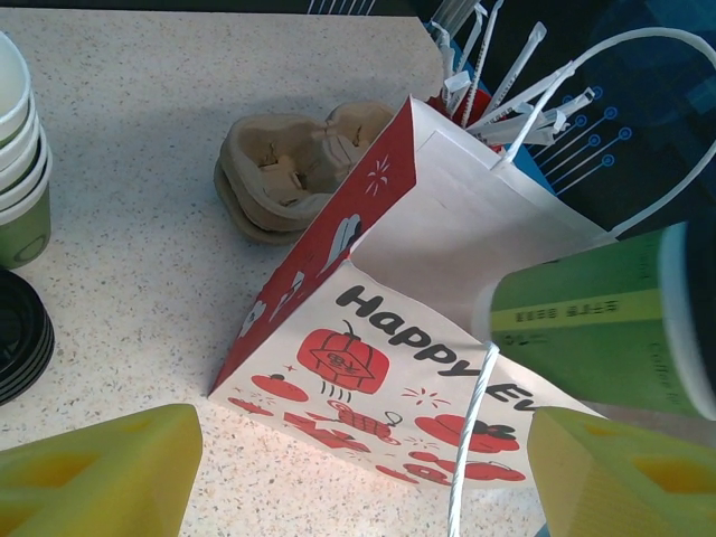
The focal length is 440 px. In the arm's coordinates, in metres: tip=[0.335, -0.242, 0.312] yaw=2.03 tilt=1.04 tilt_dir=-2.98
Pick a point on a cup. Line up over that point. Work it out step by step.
Cup: pixel (26, 228)
Spot straight below the gripper: (186, 479)
Gap right in the image ≈ -0.139 m
Gap up in the image ≈ 0.143 m
Image right, in the arm's axes = (cos(yaw), sin(yaw)) = (cos(2.03), sin(2.03)) = (-0.443, 0.896)
Image up, in the arm's axes = (-sin(yaw), cos(yaw)) = (-0.896, -0.443)
Move = gap right * image right + gap up * image up = -0.139 * (-0.443, 0.896) + 0.143 * (-0.896, -0.443) = (-0.067, -0.188) m
Target = tip + move = (0.335, -0.242) + (-0.067, -0.188) = (0.268, -0.430) m
Length of the move = sqrt((-0.067)^2 + (-0.188)^2) = 0.200 m
Lined up already (within 0.02 m)? 0.200 >= 0.02, so no
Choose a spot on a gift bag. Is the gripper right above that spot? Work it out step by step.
Gift bag: pixel (354, 357)
Spot straight below the gripper: (186, 479)
Gap right in the image ≈ 0.041 m
Gap up in the image ≈ 0.047 m
Image right, in the arm's axes = (cos(yaw), sin(yaw)) = (cos(2.03), sin(2.03)) = (-0.443, 0.896)
Image up, in the arm's axes = (-sin(yaw), cos(yaw)) = (-0.896, -0.443)
Move = gap right * image right + gap up * image up = 0.041 * (-0.443, 0.896) + 0.047 * (-0.896, -0.443) = (-0.060, 0.016) m
Target = tip + move = (0.335, -0.242) + (-0.060, 0.016) = (0.275, -0.226) m
Length of the move = sqrt((-0.060)^2 + 0.016^2) = 0.062 m
Lined up (within 0.02 m)? 0.062 >= 0.02, so no
